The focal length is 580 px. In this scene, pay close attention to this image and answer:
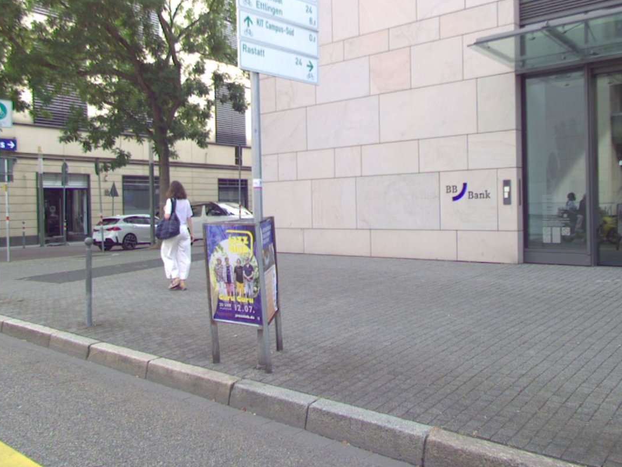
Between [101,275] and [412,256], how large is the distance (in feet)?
20.3

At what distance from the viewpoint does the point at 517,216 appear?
1054 cm

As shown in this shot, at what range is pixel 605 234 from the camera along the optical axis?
19786mm

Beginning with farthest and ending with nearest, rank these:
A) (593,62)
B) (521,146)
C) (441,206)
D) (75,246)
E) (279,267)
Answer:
(75,246), (441,206), (521,146), (593,62), (279,267)

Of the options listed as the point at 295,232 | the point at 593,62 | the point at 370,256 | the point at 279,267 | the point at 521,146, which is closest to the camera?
the point at 279,267

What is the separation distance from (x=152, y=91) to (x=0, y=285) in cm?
988

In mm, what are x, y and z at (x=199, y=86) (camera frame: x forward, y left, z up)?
(22300, 4337, 5520)

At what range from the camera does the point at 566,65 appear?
989cm

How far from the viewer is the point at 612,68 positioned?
32.2 feet

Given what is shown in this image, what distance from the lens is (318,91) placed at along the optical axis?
13229mm

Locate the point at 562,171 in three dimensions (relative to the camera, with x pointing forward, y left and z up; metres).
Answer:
(27.29, -11.63, 2.81)

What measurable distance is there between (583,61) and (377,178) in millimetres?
4412

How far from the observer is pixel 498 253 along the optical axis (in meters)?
10.8

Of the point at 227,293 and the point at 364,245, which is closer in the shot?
the point at 227,293

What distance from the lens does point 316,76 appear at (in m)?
5.47

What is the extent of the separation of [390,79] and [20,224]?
21781 millimetres

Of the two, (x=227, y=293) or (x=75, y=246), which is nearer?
(x=227, y=293)

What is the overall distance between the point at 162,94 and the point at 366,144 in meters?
7.73

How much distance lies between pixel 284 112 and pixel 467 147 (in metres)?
4.76

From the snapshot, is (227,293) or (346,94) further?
(346,94)

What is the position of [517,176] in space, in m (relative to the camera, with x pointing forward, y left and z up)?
(10.46, -3.67, 1.00)

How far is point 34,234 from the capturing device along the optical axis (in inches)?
1095

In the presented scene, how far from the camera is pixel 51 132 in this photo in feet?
93.3
